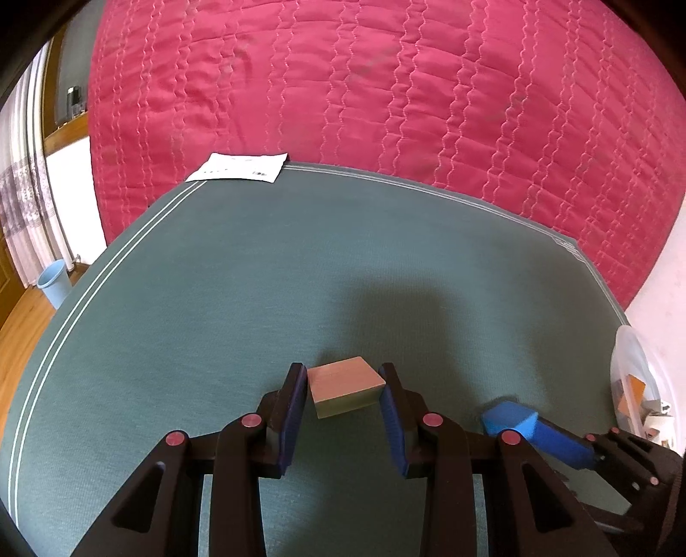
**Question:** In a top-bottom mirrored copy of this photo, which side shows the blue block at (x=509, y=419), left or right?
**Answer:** right

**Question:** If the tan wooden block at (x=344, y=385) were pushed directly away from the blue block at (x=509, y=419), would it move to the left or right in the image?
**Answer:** left

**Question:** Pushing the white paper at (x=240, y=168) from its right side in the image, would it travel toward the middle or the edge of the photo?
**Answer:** the edge

